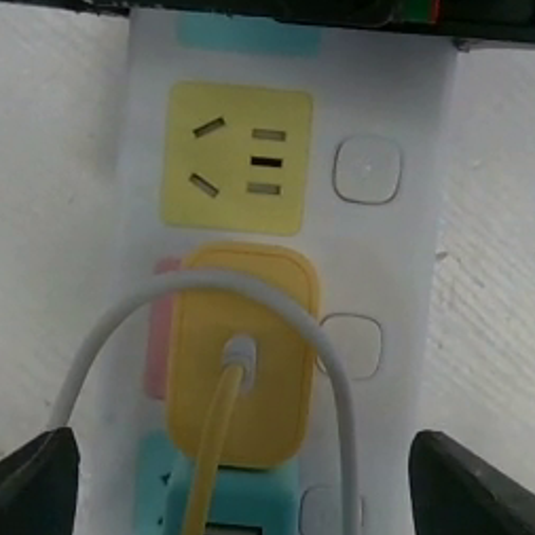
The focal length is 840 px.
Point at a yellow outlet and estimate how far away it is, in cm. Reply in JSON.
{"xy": [240, 142], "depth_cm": 19.5}
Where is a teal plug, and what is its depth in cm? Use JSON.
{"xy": [254, 512], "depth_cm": 16.2}
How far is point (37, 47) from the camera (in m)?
0.225
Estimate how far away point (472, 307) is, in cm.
22.6
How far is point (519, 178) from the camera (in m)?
0.223
